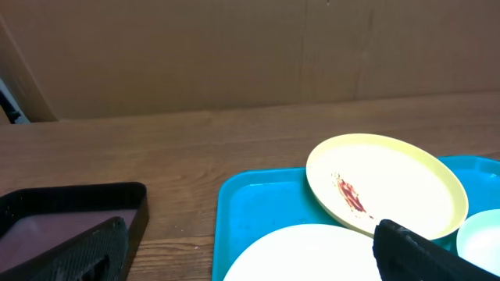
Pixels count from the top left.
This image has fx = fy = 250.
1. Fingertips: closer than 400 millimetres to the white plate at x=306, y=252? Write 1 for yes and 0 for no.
1
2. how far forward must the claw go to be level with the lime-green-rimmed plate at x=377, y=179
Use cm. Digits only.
22.0
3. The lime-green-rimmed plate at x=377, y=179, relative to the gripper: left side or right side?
right
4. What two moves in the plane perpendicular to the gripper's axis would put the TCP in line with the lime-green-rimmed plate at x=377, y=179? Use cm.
17.5 to the right, then 12.9 down
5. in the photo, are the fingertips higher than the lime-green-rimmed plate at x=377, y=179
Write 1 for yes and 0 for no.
0
